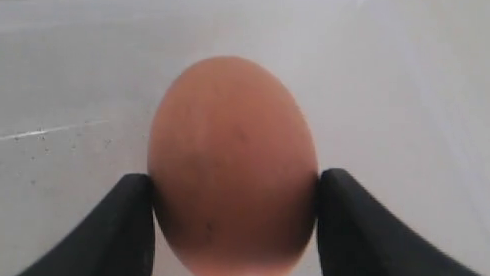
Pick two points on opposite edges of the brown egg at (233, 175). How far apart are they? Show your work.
Physical span ≈ 3.7 cm
Edges: (155, 189), (316, 162)
Apparent span = √((316 − 155)² + (189 − 162)²) = 163 px
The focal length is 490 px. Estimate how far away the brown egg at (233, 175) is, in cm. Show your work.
Distance = focal length × physical span ÷ apparent span = 490 × 3.7 ÷ 163 = 11.1 cm
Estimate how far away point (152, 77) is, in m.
0.173
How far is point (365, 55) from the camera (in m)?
0.212
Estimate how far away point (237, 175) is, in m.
0.102
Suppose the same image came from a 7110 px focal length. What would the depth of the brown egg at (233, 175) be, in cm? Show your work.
Distance = focal length × physical span ÷ apparent span = 7110 × 3.7 ÷ 163 = 161.4 cm
